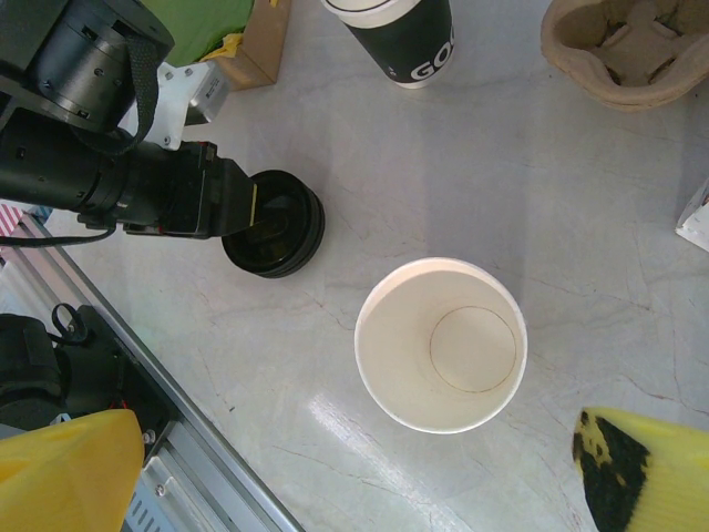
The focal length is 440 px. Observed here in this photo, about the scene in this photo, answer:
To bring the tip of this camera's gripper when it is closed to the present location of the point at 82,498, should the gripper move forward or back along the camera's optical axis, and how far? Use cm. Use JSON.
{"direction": "back", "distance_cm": 1.8}

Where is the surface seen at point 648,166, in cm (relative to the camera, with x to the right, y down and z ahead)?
(20.1, -6.8, 29.0)

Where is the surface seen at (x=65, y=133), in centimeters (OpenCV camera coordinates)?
(-14.8, -7.0, 22.6)

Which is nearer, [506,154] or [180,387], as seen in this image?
[506,154]

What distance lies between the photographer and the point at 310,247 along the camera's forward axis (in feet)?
1.205

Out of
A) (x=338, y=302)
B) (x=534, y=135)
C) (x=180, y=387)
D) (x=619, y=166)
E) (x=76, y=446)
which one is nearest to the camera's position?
(x=76, y=446)

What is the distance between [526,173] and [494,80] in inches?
3.40

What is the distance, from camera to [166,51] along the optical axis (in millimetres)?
216

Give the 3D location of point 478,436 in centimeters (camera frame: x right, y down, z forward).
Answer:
(9.0, 11.7, 30.2)

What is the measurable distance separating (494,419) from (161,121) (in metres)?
0.299

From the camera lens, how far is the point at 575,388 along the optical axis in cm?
28.3

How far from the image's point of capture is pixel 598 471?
0.084m

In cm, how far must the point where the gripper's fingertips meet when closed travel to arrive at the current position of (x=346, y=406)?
26.6

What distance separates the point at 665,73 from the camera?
0.845 feet

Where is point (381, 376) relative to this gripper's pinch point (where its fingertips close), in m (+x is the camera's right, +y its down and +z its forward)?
(0.017, 0.026, 0.150)

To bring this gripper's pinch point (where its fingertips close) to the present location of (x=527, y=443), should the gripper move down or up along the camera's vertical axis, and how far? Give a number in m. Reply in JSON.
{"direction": "down", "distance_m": 0.082}

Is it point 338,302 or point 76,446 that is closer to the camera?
point 76,446

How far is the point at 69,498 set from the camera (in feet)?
0.234

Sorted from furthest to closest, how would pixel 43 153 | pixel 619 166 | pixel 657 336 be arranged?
1. pixel 619 166
2. pixel 657 336
3. pixel 43 153

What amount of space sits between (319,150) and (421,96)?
104 millimetres

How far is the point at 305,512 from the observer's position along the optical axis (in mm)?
344

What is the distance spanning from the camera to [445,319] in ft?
1.072

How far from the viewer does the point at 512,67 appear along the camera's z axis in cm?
34.5

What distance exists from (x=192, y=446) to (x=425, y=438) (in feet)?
0.738

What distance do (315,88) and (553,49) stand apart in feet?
0.736

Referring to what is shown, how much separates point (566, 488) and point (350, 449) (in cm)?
15.2
